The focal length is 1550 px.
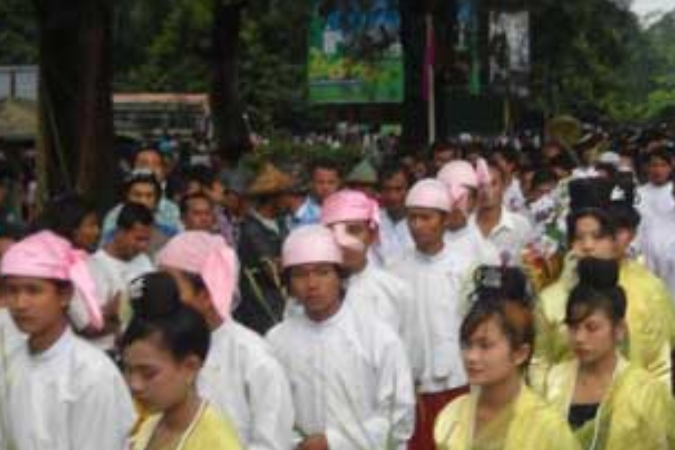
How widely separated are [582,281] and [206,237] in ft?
5.25

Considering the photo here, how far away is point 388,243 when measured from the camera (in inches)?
369

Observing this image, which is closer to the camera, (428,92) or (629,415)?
(629,415)

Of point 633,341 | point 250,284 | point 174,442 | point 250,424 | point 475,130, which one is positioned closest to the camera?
point 174,442

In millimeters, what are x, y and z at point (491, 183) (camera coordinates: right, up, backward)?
(945, 255, -9531)

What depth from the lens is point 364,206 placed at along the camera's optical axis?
709cm

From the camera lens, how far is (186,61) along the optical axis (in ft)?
193

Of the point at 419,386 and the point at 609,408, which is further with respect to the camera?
the point at 419,386

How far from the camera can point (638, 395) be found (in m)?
5.12

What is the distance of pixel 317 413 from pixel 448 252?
7.44 feet

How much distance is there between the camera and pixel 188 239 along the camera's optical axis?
5.50m

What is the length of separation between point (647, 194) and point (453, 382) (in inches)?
170

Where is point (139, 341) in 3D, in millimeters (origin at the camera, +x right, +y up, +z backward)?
(-534, -317, -4233)

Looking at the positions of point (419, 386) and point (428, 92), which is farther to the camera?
point (428, 92)

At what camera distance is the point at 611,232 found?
7.06 metres

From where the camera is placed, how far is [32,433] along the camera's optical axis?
4593mm

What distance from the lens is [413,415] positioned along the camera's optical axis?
557cm

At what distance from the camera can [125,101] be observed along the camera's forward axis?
46670 millimetres

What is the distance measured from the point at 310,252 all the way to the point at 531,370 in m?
1.16

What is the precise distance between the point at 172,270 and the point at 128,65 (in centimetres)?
5205

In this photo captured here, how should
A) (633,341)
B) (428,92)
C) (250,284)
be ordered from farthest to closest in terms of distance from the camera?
(428,92)
(250,284)
(633,341)

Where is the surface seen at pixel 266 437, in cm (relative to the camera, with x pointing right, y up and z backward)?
(-23, -68, -496)

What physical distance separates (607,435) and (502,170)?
25.1 feet
